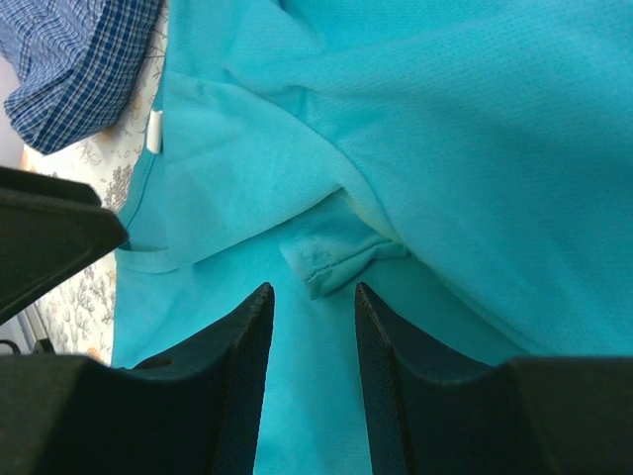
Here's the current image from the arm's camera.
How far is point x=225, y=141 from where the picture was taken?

18.4 cm

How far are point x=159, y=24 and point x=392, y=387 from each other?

26.3 cm

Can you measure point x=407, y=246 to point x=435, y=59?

5.9 cm

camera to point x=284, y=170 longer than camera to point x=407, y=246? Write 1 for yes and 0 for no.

1

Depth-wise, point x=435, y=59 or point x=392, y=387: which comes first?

point x=392, y=387

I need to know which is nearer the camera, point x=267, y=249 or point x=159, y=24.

point x=267, y=249

